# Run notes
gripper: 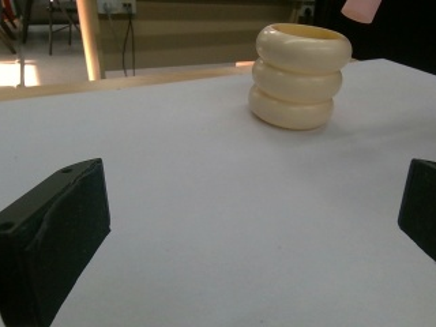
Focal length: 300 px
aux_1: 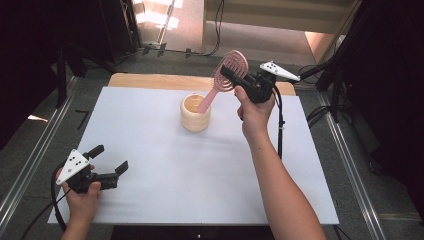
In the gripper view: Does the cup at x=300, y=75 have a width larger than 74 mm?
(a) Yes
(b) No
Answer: (a) Yes
